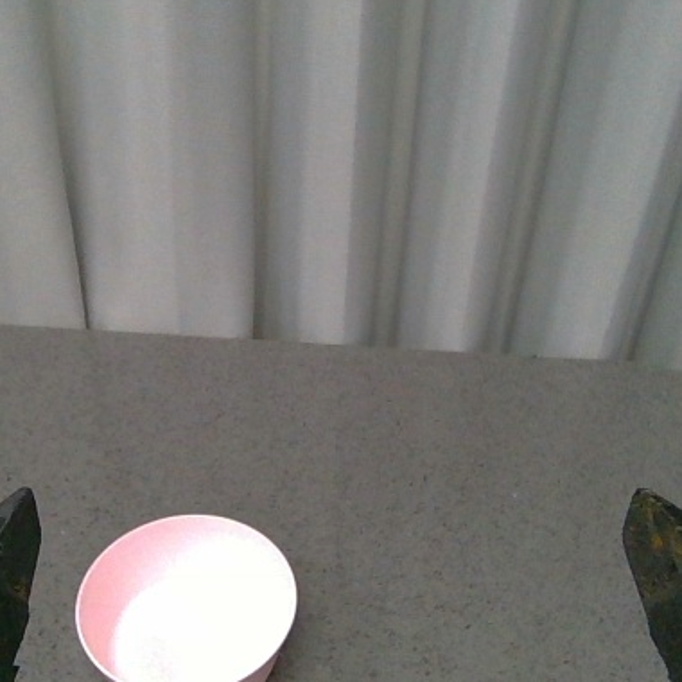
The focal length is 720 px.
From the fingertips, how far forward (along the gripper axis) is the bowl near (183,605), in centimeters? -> 23 centimeters
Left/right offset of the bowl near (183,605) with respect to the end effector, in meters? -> left 0.06 meters
